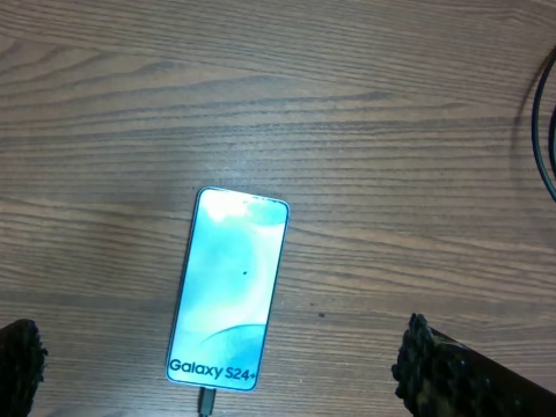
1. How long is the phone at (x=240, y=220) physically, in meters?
0.158 meters
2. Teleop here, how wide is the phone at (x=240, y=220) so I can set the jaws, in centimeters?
7.5 centimeters
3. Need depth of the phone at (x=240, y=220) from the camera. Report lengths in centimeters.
30.1 centimeters
